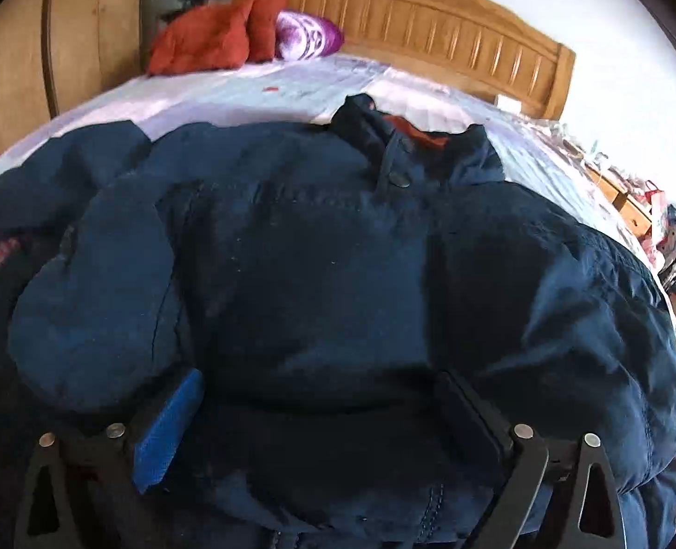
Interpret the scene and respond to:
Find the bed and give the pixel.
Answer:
(246,95)

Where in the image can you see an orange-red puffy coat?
[209, 40]

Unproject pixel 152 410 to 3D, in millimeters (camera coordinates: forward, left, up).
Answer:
(66, 56, -41)

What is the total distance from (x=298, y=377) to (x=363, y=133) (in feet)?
0.785

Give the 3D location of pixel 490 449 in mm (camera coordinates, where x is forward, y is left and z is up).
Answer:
(63, -46, -50)

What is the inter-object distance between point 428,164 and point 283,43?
104.8cm

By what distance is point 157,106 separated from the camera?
0.420 metres

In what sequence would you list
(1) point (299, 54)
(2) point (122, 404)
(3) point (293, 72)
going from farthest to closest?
(1) point (299, 54)
(3) point (293, 72)
(2) point (122, 404)

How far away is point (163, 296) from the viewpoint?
0.344 feet

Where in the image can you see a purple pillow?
[306,35]

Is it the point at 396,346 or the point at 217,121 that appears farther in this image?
the point at 217,121

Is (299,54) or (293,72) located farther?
(299,54)

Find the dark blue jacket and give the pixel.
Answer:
(330, 277)

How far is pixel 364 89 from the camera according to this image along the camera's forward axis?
65.4cm

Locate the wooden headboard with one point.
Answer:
(423, 26)

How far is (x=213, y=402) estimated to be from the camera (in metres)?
0.095

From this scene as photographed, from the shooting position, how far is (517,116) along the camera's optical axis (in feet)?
3.588

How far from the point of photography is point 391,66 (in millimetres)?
1201

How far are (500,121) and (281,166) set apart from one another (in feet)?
3.400

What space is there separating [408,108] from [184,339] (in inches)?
25.84

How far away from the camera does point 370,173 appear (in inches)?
8.36

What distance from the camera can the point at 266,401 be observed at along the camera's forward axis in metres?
0.096
